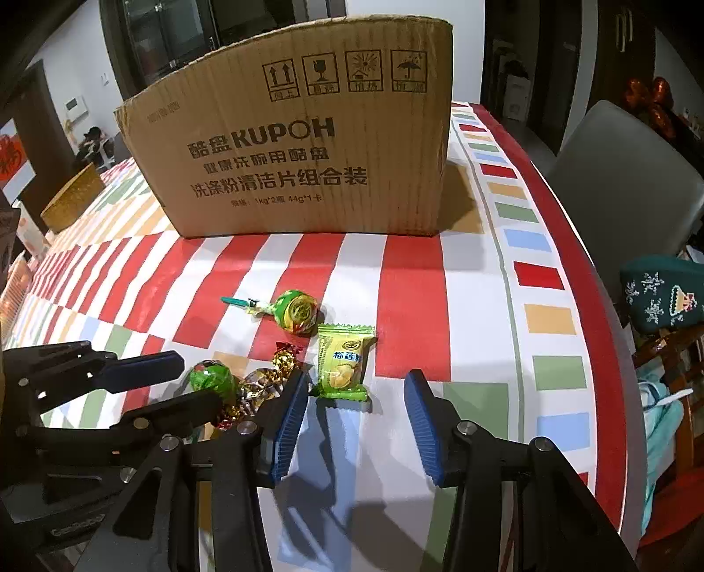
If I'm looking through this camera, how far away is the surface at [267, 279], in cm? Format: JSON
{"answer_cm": 18}
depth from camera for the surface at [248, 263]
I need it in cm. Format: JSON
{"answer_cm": 19}
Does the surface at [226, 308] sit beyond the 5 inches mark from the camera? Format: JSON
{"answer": true}
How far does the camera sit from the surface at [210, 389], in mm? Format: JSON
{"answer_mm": 115}
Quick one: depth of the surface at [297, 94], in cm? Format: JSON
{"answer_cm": 11}
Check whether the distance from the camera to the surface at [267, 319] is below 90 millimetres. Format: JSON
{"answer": false}
